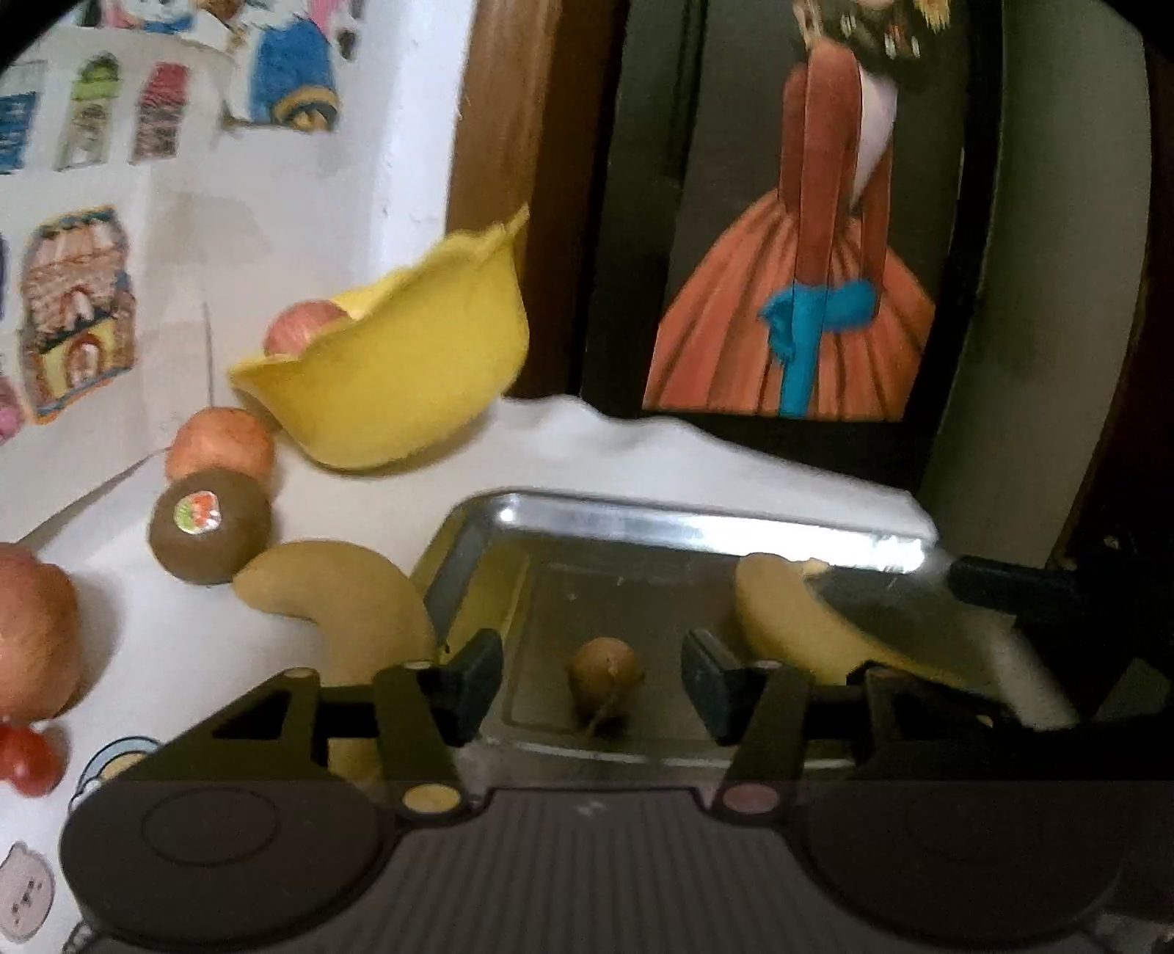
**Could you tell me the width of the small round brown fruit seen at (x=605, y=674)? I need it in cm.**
2.7 centimeters

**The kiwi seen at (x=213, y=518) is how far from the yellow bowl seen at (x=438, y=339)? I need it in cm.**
14.2 centimeters

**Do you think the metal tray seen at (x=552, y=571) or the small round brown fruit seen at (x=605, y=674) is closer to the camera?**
Looks like the small round brown fruit.

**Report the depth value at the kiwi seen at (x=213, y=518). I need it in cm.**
It's about 19.8 centimeters away.

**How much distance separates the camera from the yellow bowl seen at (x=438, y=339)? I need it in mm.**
261 millimeters from the camera.

